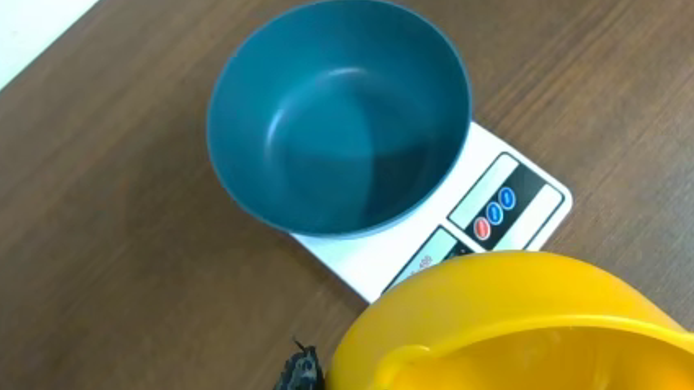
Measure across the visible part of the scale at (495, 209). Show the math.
Physical span: about 15.8 cm
Edge pixels: (349, 284), (536, 167)
Apparent span = sqrt((536 - 349)^2 + (284 - 167)^2) = 221 px
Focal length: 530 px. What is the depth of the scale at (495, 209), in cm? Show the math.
Depth = focal length * physical span / apparent span = 530 * 15.8 / 221 = 37.9 cm
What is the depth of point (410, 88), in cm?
38.2
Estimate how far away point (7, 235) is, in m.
0.459
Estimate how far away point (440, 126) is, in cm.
36.4
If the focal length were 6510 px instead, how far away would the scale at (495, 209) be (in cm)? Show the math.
Depth = focal length * physical span / apparent span = 6510 * 15.8 / 221 = 465.4 cm
